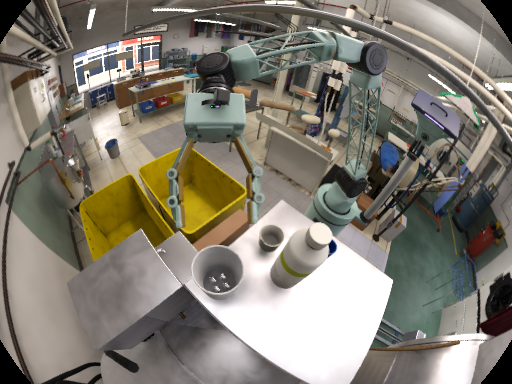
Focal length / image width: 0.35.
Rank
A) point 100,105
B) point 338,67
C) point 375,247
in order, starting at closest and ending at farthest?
point 338,67, point 375,247, point 100,105

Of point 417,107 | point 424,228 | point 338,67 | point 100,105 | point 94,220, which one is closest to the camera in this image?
point 417,107

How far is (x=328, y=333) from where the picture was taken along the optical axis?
0.918 ft

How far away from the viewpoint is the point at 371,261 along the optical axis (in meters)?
1.93

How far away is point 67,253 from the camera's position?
3.401ft

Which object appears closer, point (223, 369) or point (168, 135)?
point (223, 369)

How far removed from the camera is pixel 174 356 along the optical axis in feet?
1.15

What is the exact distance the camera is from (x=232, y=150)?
10.350 ft

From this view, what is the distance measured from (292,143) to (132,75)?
5633 millimetres

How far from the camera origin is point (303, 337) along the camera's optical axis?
274 millimetres

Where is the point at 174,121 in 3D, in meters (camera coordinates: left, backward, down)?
(1.958, -3.742, -1.694)

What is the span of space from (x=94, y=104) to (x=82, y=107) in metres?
3.40

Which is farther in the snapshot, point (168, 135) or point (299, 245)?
point (168, 135)

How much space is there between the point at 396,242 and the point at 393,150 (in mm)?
1507

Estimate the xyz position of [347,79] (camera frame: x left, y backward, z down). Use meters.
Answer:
(-3.632, -5.429, -4.465)

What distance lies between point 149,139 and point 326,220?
3.58 m

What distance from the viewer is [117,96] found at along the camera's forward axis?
3862mm

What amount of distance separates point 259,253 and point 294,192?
230.0 centimetres

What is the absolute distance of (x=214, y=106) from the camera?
303mm

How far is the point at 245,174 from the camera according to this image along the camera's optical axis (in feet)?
9.00

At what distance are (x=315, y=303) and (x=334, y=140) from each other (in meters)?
4.69

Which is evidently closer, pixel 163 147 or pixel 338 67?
pixel 338 67

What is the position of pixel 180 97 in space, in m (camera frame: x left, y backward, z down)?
(2.059, -4.083, -2.577)
